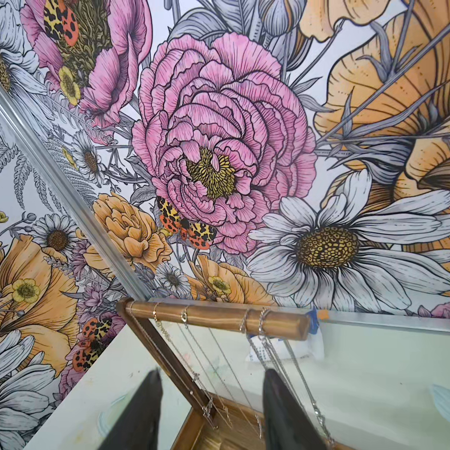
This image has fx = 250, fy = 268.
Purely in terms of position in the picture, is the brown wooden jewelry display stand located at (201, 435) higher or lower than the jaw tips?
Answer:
lower
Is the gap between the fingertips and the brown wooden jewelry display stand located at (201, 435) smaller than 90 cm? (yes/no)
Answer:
yes
